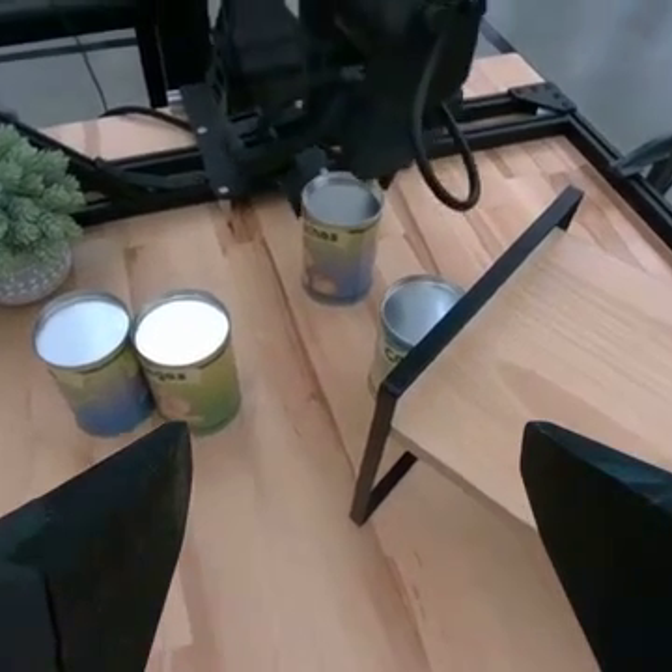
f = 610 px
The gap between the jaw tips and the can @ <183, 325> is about 32.2 cm.
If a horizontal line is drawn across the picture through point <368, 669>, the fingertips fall above it.
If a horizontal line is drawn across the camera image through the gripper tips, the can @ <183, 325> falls above it.
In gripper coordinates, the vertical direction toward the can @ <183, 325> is down.
